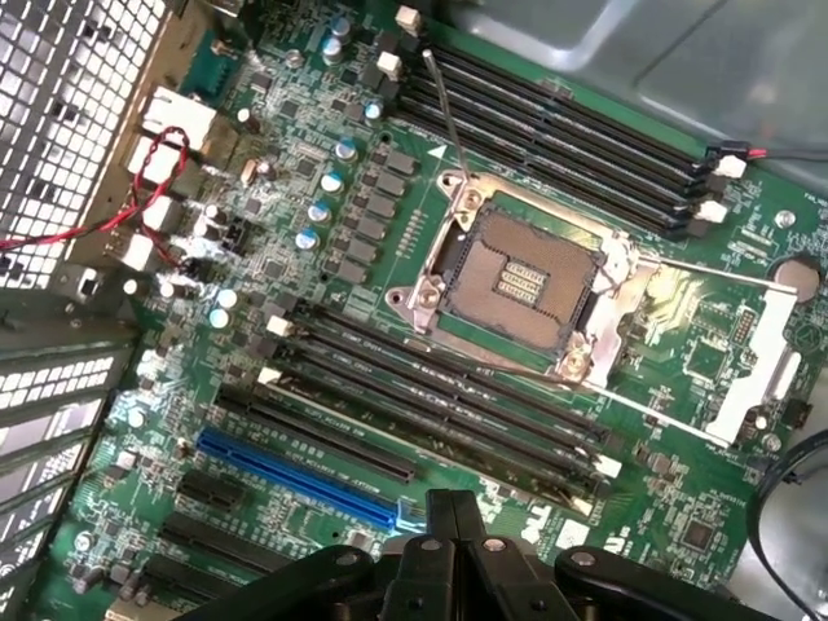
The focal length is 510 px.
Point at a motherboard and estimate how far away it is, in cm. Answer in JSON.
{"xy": [567, 329], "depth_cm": 22.3}
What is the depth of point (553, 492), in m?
0.21
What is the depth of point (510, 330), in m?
0.22
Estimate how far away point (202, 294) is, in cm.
22.2
